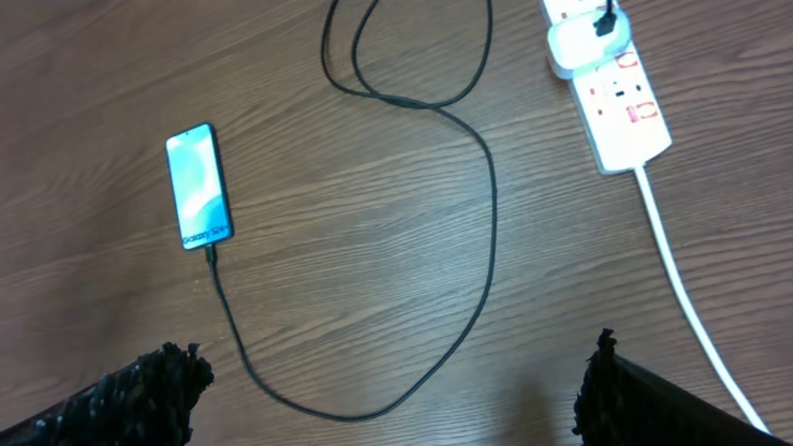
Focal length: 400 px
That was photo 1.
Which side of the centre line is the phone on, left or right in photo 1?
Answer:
left
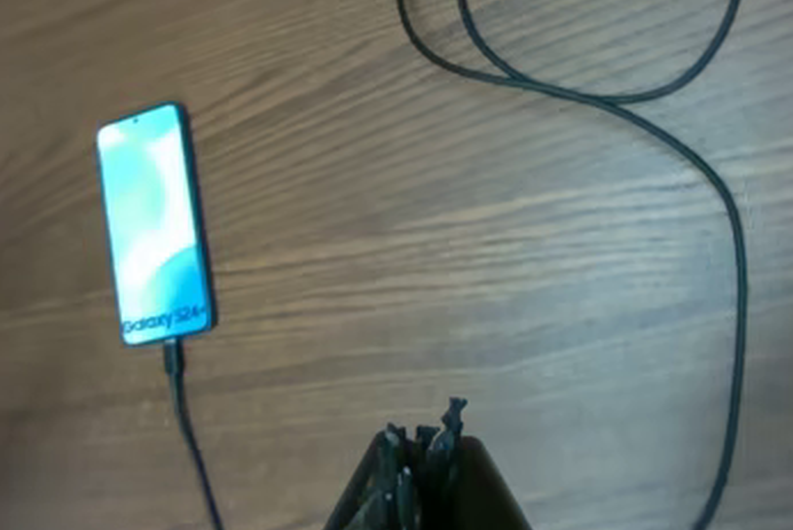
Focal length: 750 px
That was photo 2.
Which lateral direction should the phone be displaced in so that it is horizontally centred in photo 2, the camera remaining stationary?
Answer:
right
